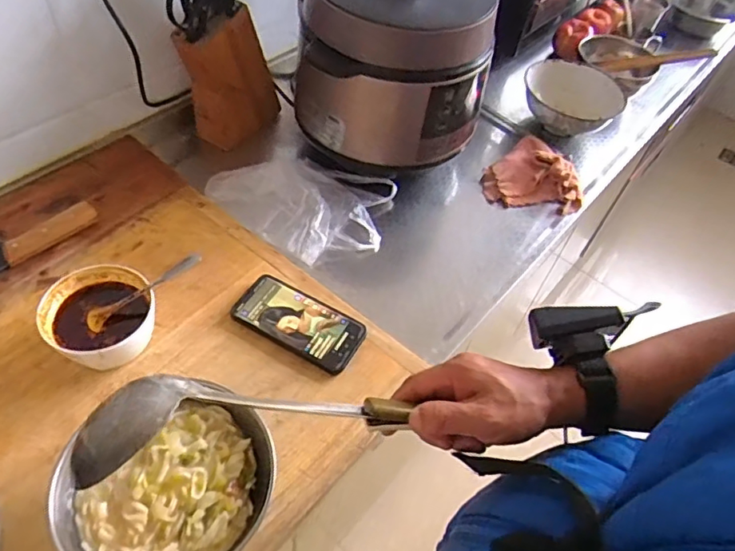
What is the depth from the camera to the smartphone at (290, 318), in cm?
66.2
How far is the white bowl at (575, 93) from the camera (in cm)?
100.5
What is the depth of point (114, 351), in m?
0.583
